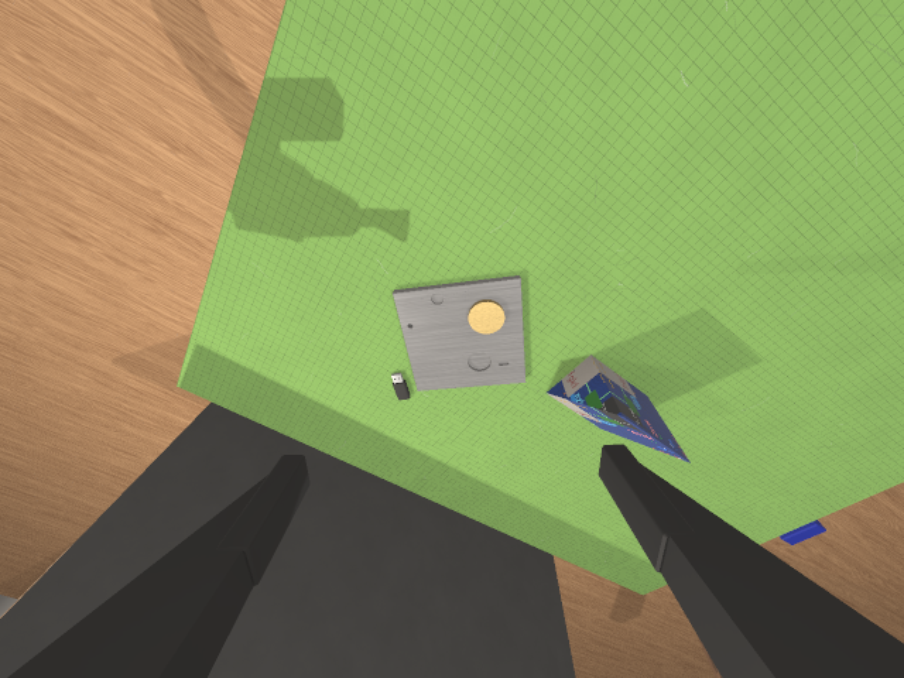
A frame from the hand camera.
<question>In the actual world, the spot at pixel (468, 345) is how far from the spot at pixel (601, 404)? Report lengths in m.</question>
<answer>0.149</answer>
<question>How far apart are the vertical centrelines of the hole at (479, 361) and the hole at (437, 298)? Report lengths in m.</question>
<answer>0.091</answer>
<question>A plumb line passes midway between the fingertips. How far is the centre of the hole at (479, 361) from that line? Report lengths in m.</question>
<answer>0.149</answer>
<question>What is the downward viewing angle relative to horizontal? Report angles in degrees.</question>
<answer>59</answer>
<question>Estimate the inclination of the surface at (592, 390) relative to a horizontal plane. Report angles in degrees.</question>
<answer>90</answer>
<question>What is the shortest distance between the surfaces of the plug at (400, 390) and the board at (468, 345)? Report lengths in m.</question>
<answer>0.012</answer>
